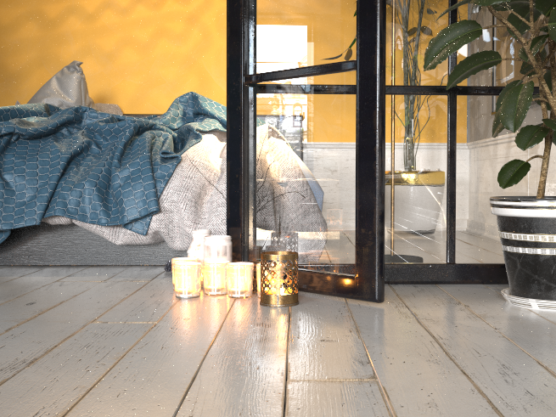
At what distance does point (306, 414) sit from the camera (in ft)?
3.61

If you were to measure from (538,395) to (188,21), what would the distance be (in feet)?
14.2

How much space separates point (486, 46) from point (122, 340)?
152 cm

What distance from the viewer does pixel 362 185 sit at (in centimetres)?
204

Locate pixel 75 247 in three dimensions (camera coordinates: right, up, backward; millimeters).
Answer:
(-786, -151, -2983)

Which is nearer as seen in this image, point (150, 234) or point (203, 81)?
point (150, 234)

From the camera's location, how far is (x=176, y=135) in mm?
3193

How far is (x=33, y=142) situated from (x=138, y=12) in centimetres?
232

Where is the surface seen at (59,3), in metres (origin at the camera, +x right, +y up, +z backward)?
(-1.45, 1.37, -5.10)

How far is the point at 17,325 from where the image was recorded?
1.79 metres

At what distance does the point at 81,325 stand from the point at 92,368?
421 mm

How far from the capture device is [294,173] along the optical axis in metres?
2.25

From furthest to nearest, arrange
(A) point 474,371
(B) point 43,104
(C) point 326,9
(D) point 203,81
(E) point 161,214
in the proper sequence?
(D) point 203,81 → (B) point 43,104 → (E) point 161,214 → (C) point 326,9 → (A) point 474,371

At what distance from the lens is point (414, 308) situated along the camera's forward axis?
1980mm

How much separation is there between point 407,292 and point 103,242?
50.7 inches

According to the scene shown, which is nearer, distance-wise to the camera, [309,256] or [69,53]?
[309,256]

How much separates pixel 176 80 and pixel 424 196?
3015 millimetres

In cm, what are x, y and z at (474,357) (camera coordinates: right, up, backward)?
(38, -29, -143)

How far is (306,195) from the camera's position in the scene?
87.3 inches

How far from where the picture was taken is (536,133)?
197 cm

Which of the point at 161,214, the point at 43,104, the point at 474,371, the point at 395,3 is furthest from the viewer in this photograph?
the point at 43,104

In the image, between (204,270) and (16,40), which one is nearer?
(204,270)

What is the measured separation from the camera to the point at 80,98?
423 centimetres
